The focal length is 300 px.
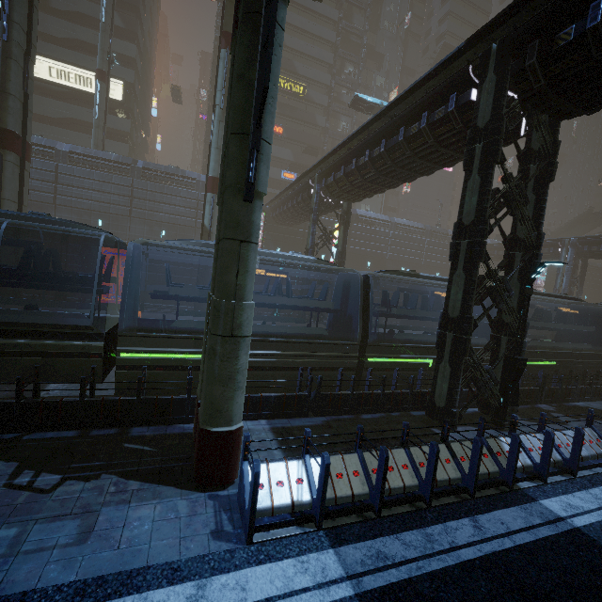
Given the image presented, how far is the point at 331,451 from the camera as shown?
757 centimetres

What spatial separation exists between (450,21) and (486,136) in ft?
196

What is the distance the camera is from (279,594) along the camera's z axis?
4023 mm

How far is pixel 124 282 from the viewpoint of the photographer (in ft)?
28.3

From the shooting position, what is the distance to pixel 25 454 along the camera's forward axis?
6129 mm

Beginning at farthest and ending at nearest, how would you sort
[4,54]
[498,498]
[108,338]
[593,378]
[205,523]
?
[4,54] > [593,378] > [108,338] > [498,498] > [205,523]

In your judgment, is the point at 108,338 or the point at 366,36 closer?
the point at 108,338

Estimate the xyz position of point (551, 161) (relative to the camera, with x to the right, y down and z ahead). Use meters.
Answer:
(8.17, -4.55, 9.80)

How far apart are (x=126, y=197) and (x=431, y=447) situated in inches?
1294

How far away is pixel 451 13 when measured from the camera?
4906 centimetres

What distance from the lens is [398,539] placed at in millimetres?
5141

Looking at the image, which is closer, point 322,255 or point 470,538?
point 470,538

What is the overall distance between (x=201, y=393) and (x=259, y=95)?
18.8 ft

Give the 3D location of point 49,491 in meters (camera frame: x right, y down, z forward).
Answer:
(-4.40, 3.33, 5.27)

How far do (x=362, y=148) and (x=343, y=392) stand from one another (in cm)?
1272

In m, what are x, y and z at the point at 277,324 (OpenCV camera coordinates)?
(-1.80, 1.73, 22.55)

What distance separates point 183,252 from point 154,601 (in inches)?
1205

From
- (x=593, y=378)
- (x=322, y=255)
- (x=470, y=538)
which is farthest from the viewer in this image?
(x=322, y=255)

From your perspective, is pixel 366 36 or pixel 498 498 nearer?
pixel 498 498

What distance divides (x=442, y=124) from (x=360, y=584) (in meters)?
13.5

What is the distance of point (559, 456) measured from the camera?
798 centimetres

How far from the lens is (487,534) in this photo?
216 inches

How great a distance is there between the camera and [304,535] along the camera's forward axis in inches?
196
